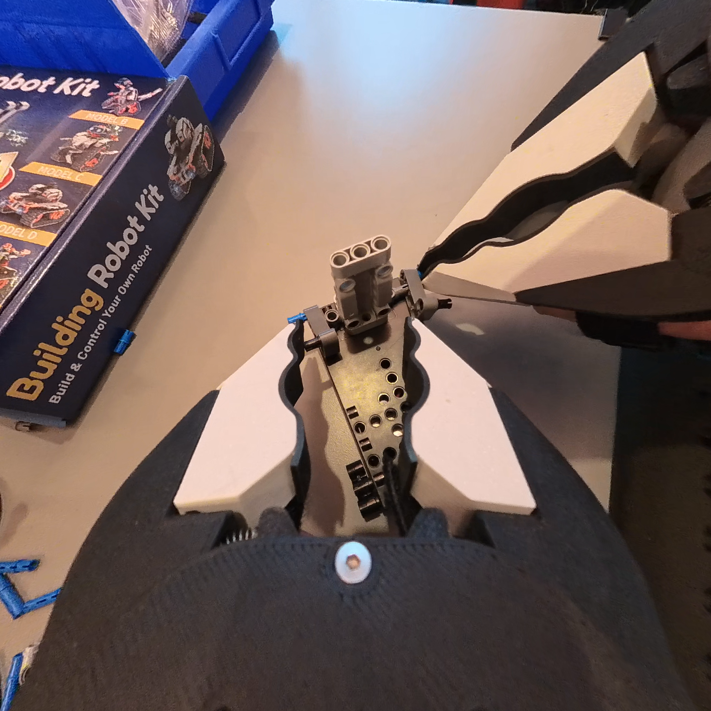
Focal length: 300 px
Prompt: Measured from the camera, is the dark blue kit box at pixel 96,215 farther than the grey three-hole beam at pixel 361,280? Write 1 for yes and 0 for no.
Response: 1

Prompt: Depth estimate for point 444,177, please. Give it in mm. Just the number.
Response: 225

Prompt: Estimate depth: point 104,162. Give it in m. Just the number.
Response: 0.169

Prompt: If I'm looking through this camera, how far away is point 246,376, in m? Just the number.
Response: 0.097

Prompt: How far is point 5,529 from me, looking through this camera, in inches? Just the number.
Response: 6.3

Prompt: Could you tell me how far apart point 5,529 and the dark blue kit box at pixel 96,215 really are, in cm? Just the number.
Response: 17.4

